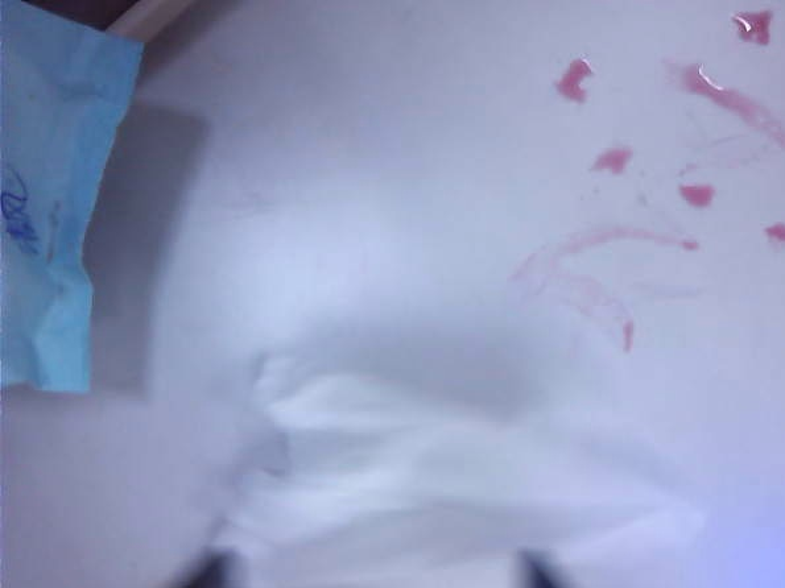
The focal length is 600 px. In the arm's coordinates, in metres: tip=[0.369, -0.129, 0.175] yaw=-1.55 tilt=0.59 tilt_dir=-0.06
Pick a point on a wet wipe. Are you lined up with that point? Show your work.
Wet wipe: at (436, 495)
Where the gripper would land: (390, 439)
Gap right in the picture ≈ 0.020 m
Gap up in the picture ≈ -0.022 m
Picture right, in the arm's axes = (cos(yaw), sin(yaw)) = (cos(-1.55), sin(-1.55)) = (0.021, -1.000)
Picture up, in the arm's axes = (-sin(yaw), cos(yaw)) = (1.000, 0.021)
Move = gap right × picture right + gap up × picture up = 0.020 × (0.021, -1.000) + (-0.022) × (1.000, 0.021) = (-0.022, -0.020) m
Target = tip + move = (0.369, -0.129) + (-0.022, -0.020) = (0.347, -0.149) m
Length of the move = √((-0.022)² + (-0.020)²) = 0.030 m
Lined up (within 0.02 m)? 0.030 ≥ 0.02, so no
